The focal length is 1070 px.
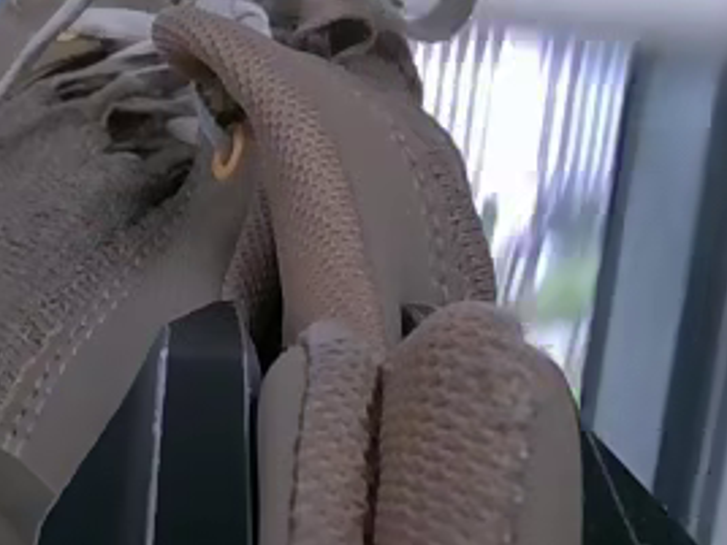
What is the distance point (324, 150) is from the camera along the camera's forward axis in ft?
0.310

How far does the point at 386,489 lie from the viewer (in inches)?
2.57

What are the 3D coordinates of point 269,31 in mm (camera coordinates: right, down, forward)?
(-12, -31, 135)

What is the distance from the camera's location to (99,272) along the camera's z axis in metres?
0.119

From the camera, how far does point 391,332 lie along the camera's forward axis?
0.079m

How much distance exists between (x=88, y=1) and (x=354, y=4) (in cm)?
3.5

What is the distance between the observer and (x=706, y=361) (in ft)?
3.145

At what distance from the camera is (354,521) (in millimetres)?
64

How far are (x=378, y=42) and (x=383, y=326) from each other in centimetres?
7.5

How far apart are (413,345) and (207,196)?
5.5cm

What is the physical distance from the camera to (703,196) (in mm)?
938

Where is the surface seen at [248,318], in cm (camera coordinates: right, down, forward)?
(-1.1, 0.4, 9.7)

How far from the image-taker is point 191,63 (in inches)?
4.53

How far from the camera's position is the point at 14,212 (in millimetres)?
129

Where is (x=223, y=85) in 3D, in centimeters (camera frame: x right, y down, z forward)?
(-1.5, -2.0, 11.1)

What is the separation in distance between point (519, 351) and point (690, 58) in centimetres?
90.8
